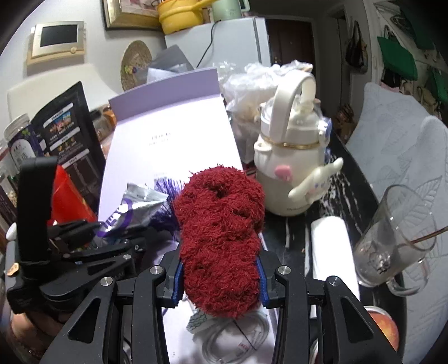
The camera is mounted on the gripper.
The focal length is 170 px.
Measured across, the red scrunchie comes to 45 millimetres.
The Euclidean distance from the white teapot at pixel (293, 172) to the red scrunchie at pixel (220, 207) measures 113 millimetres.
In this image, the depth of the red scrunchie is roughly 103 millimetres.
